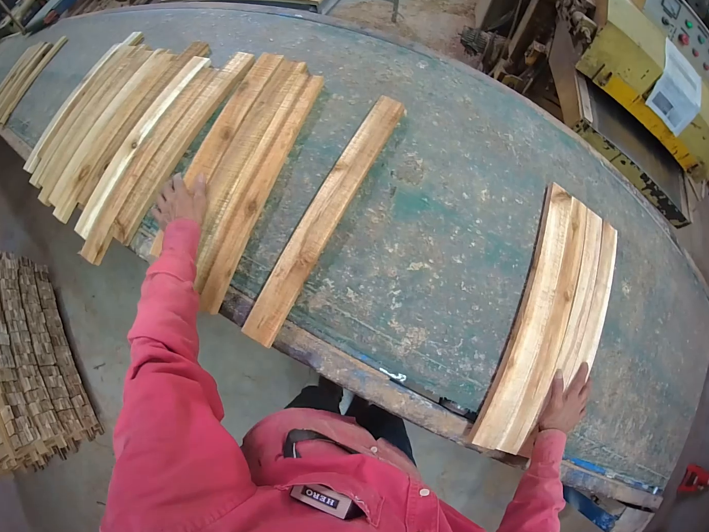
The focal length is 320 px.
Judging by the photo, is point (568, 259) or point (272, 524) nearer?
point (272, 524)

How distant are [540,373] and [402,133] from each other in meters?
0.524

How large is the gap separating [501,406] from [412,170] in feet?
1.479

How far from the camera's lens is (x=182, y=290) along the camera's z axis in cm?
37.7

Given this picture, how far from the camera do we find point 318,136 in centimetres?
57.2

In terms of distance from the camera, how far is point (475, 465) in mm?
1111

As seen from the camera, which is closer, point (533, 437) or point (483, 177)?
point (533, 437)

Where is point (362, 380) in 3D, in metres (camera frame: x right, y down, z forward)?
(0.016, 0.186, 0.495)

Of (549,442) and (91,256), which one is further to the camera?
(91,256)

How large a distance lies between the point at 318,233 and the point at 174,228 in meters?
0.232

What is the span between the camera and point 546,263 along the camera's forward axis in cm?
51.4

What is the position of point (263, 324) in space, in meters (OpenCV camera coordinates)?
(-0.141, 0.092, 0.475)

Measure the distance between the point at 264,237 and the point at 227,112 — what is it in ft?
0.933

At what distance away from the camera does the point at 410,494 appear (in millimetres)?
289

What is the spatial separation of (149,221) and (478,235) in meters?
0.633

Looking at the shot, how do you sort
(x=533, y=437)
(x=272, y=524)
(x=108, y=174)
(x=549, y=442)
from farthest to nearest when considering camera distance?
(x=108, y=174), (x=533, y=437), (x=549, y=442), (x=272, y=524)

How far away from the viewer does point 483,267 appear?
1.752 ft

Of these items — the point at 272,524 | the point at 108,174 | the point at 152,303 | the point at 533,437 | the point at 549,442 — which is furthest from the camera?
the point at 108,174

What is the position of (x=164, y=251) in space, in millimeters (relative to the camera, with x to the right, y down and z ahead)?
(-270, -22, 393)

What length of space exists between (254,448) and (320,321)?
231 mm

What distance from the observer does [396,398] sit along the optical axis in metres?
0.491

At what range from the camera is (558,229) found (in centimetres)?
53.1

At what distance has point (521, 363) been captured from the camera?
47.7 centimetres
